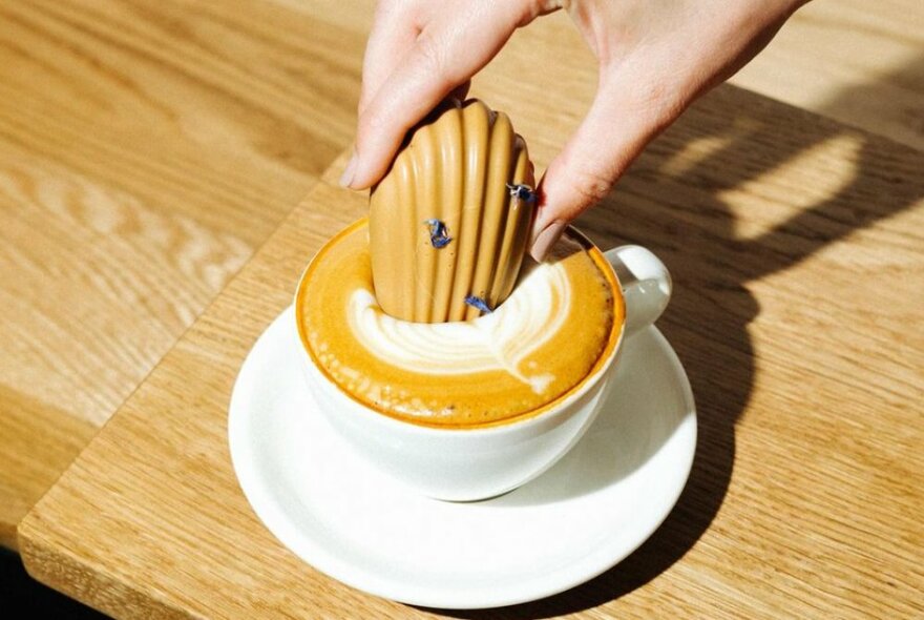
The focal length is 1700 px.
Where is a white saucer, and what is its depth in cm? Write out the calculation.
Pixel: (477, 532)
Endpoints: (240, 484), (681, 488)
Apparent span = √((681 - 240)² + (488 - 484)²) = 441 px
True span ≈ 14.4 cm
Distance = focal length × true span / apparent span = 1700 × 14.4 / 441 = 55.5 cm
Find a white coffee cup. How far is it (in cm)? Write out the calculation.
Pixel: (503, 441)
Endpoints: (377, 467), (667, 303)
Apparent span = √((667 - 377)² + (467 - 303)²) = 333 px
True span ≈ 10.2 cm
Distance = focal length × true span / apparent span = 1700 × 10.2 / 333 = 52.1 cm
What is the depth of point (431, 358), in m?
0.523
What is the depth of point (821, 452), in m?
0.594
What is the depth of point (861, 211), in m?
0.687
